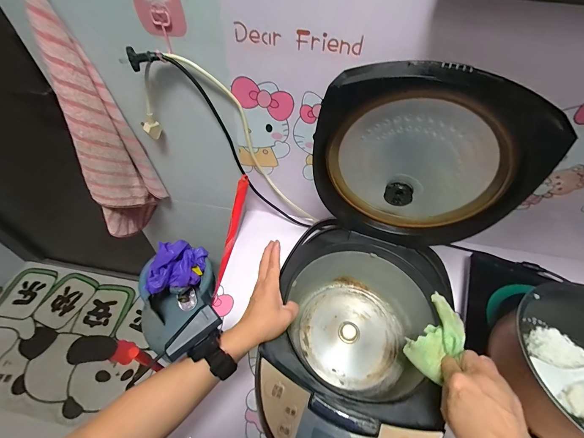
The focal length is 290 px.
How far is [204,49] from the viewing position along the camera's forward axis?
1.502 feet

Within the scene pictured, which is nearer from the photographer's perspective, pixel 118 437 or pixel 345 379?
pixel 118 437

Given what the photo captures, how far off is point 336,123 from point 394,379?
15.94 inches

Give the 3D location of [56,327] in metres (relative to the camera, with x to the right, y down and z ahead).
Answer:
(-1.022, 0.468, 1.246)

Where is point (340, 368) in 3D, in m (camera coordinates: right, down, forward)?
(0.079, 0.243, 0.468)

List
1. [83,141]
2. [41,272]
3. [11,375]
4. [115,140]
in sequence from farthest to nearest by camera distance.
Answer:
1. [41,272]
2. [11,375]
3. [115,140]
4. [83,141]

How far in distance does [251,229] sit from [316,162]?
0.307m

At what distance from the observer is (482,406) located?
0.288 meters

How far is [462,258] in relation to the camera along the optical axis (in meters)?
0.662

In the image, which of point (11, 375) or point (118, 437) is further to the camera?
point (11, 375)

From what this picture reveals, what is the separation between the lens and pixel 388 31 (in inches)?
15.46

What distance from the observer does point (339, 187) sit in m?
0.453

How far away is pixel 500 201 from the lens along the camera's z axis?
36.2 centimetres

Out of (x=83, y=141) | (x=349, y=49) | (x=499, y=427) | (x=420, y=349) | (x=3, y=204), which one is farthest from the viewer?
(x=3, y=204)

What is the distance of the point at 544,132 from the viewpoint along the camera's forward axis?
28.5 centimetres

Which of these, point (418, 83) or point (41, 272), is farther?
point (41, 272)

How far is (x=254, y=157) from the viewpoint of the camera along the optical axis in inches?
23.42

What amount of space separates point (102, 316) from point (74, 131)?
1082 millimetres

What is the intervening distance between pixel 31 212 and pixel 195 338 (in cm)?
114.1

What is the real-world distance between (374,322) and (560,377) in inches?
11.31

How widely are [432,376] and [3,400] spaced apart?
158.2 cm

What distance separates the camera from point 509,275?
22.94 inches

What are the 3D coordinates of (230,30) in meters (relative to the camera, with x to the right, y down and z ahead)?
(-0.092, -0.283, 0.431)
